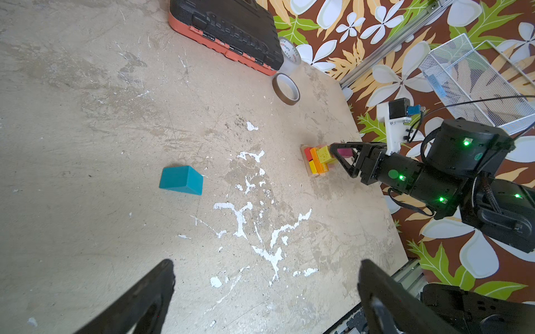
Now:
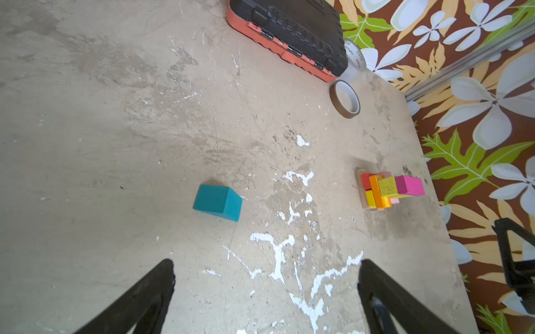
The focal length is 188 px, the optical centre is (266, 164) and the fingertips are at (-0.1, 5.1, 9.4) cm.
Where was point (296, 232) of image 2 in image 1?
[253, 199]
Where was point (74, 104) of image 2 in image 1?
[30, 107]
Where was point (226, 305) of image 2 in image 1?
[199, 260]
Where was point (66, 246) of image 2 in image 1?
[46, 227]
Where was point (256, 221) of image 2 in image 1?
[218, 194]
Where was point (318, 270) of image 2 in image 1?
[275, 226]
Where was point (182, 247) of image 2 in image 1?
[154, 219]
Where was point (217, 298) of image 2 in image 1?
[190, 255]
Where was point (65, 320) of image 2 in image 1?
[57, 285]
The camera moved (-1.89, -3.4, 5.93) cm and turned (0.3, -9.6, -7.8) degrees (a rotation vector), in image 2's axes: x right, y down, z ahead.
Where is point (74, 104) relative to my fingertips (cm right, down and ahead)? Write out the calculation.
In image 1: (30, 107)
Lens distortion: small
With the camera's turn undone = (30, 107) rotated by (-0.3, 9.6, 7.8) degrees = (105, 93)
Shift in x = 105 - 74 = 31 px
Pixels from centre = 105 - 266 = -161 px
Depth = (focal length * move right - pixels from centre * move ahead) / shift = (188 * (-1.89) - (-161) * 5.93) / 31 = (-355.32 - (-954.73)) / 31 = 599.41 / 31 = 19.3 cm
Right of the camera ≈ -19.8 cm
Down from the camera ≈ -5.8 cm
Offset = (right, down, depth) - fingertips = (-19.8, -5.8, 19.3) - (-0.1, 5.1, 9.4) = (-19.7, -10.9, 9.9) cm
Between the fingers? no
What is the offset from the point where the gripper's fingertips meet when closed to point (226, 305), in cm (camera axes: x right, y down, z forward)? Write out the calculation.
In image 1: (199, 260)
Lens distortion: small
With the camera's turn undone = (199, 260) rotated by (-0.3, 9.6, 7.8) degrees = (221, 249)
Shift in y = 249 - 305 = -56 px
Pixels from centre = 249 - 164 = 85 px
Depth = (focal length * move down - pixels from centre * move ahead) / shift = (188 * (-3.4) - 85 * 5.93) / (-56) = (-639.2 - 504.05) / (-56) = -1143.25 / (-56) = 20.4 cm
Right of the camera ≈ -4.3 cm
Down from the camera ≈ 14.3 cm
Offset = (right, down, depth) - fingertips = (-4.3, 14.3, 20.4) - (-0.1, 5.1, 9.4) = (-4.2, 9.2, 11.0) cm
Between the fingers? no
